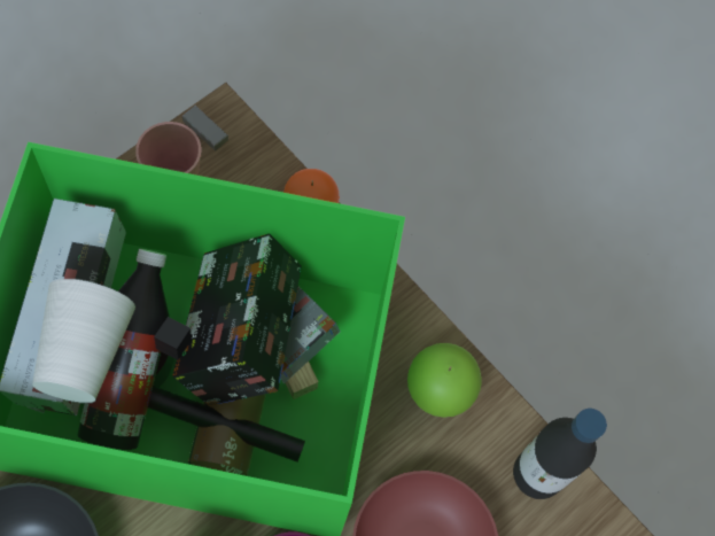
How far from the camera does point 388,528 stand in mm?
1249

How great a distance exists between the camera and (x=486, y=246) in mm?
2116

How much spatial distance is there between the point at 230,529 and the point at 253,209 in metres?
0.36

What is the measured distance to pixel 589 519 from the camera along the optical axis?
1273 mm

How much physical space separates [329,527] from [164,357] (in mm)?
266

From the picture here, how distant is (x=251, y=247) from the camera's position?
123.5cm

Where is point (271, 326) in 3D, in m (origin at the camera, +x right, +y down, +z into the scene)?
(-0.092, 0.062, 1.194)

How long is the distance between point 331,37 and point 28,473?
128.6 centimetres

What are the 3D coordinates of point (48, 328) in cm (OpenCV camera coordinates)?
(-29.8, 5.9, 108.0)

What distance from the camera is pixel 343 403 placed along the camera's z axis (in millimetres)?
1301

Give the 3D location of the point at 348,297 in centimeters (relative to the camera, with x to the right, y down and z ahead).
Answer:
(-1.1, 3.6, 135.0)

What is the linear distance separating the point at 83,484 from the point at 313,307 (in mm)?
321

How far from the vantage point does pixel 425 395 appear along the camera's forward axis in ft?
4.10

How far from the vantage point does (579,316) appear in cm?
207.5

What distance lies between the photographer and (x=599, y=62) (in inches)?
90.11

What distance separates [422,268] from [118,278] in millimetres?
855

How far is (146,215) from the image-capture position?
4.149 ft
